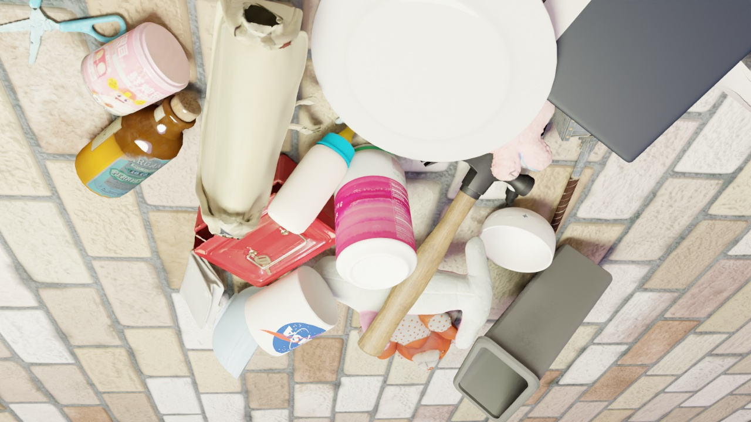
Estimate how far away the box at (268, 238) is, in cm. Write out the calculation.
Endpoints: (225, 271), (332, 197)
Actual size ≈ 16.8 cm
Size in the image = √((332 − 225)² + (271 − 197)²) = 130 px
Focal length ≈ 540 px
Distance from the camera = focal length × actual size / size in the image = 540 × 16.8 / 130 = 69.8 cm
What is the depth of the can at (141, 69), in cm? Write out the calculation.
Endpoints: (91, 94), (181, 46)
Actual size ≈ 9.9 cm
Size in the image = √((181 − 91)² + (94 − 46)²) = 102 px
Distance from the camera = focal length × actual size / size in the image = 540 × 9.9 / 102 = 52.4 cm
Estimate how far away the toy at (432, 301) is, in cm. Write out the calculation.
Endpoints: (316, 271), (484, 248)
Actual size ≈ 24.7 cm
Size in the image = √((484 − 316)² + (271 − 248)²) = 170 px
Distance from the camera = focal length × actual size / size in the image = 540 × 24.7 / 170 = 78.5 cm
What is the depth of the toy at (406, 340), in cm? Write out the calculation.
Endpoints: (360, 331), (456, 333)
Actual size ≈ 16.7 cm
Size in the image = √((456 − 360)² + (333 − 331)²) = 96 px
Distance from the camera = focal length × actual size / size in the image = 540 × 16.7 / 96 = 93.9 cm
